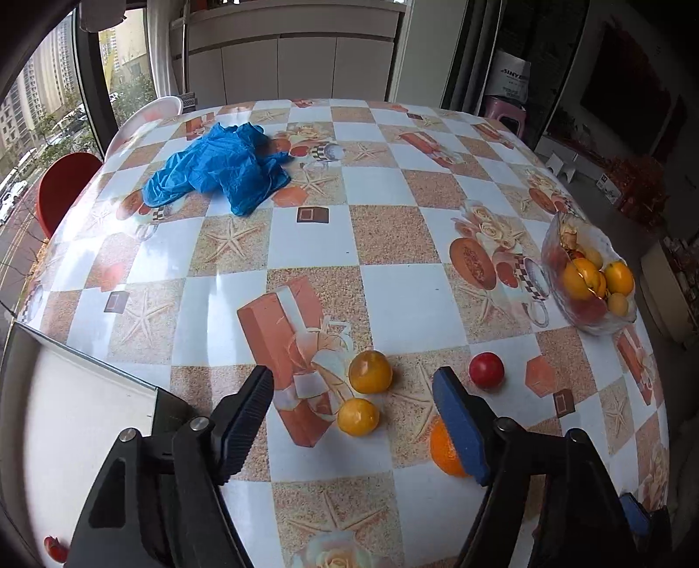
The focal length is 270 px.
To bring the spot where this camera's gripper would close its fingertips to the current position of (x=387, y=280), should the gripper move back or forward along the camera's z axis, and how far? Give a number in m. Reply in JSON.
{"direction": "forward", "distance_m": 0.054}

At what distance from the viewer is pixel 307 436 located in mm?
127

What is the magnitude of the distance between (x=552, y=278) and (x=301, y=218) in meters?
0.217

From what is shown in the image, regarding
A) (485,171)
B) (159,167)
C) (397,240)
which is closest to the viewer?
(397,240)

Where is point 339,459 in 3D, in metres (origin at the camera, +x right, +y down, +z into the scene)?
(-0.007, 0.084, 0.122)

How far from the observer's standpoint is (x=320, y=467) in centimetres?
11.9

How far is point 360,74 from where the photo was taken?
1.038 m

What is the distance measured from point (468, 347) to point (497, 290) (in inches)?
2.38

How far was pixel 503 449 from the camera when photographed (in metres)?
0.060

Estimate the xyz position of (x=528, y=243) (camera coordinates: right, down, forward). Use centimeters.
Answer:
(18.0, -5.7, 22.9)

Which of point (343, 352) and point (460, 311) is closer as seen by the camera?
point (343, 352)

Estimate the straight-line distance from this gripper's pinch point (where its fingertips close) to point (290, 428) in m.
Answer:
0.047

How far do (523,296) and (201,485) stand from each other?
0.771 feet

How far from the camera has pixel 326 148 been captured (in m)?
0.274

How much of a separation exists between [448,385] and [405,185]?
21.3 cm

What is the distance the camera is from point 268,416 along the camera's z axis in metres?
0.130

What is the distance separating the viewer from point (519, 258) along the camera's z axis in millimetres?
215

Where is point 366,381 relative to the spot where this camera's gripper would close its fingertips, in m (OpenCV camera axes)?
(0.007, 0.007, 0.000)

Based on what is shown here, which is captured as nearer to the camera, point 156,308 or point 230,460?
point 230,460

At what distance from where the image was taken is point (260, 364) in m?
0.145

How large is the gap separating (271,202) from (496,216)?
22.2 cm

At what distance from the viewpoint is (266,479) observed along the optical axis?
0.112 meters

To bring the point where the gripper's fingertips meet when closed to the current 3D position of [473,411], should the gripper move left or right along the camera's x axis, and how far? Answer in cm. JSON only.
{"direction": "right", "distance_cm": 4.0}

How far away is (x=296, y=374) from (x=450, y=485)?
110mm

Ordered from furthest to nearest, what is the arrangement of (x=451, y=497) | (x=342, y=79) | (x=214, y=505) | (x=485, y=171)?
1. (x=342, y=79)
2. (x=485, y=171)
3. (x=451, y=497)
4. (x=214, y=505)

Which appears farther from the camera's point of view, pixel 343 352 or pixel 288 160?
pixel 288 160

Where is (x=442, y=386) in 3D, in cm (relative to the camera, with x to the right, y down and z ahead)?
(3.6, 3.5, 9.9)
